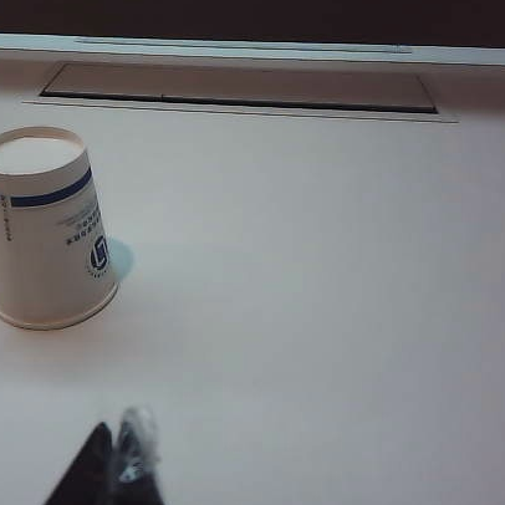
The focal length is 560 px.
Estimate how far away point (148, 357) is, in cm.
27.9
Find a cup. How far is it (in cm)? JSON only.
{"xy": [47, 259], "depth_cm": 27.9}
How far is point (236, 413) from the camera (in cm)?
25.2
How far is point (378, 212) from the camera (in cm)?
38.3
